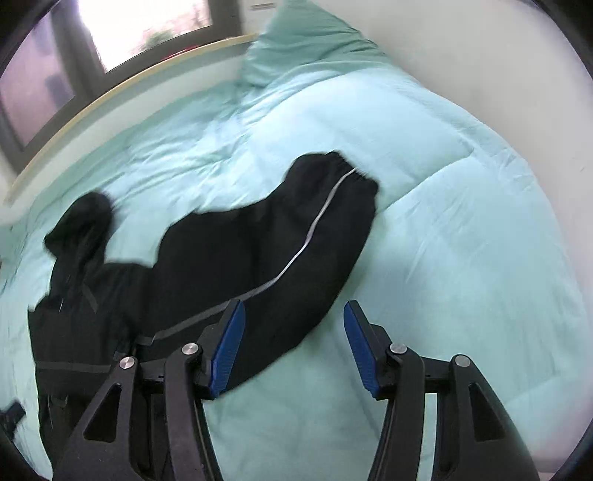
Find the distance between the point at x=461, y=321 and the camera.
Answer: The point at x=461, y=321 sits about 19.4 cm away.
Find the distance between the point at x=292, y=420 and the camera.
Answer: The point at x=292, y=420 sits about 26.0 cm away.
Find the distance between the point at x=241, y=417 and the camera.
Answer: The point at x=241, y=417 sits about 26.6 cm away.
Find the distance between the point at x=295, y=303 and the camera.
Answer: The point at x=295, y=303 sits about 27.9 cm away.
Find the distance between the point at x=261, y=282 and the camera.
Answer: The point at x=261, y=282 sits about 29.5 cm away.
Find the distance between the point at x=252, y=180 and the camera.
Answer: The point at x=252, y=180 sits about 46.7 cm away.
